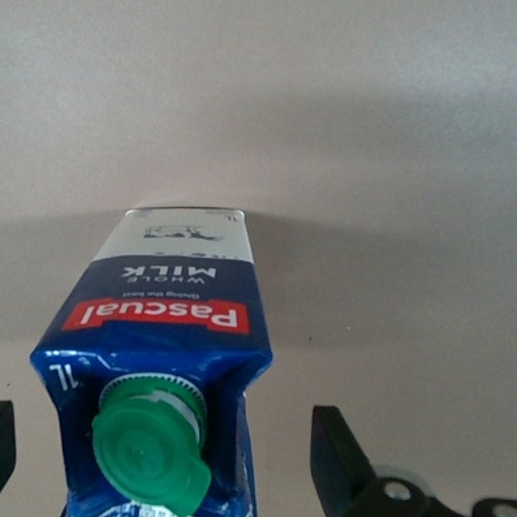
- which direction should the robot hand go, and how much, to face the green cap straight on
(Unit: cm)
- 0.1 centimetres to the left, 1.9 centimetres up
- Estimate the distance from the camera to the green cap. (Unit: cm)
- 12.8 centimetres
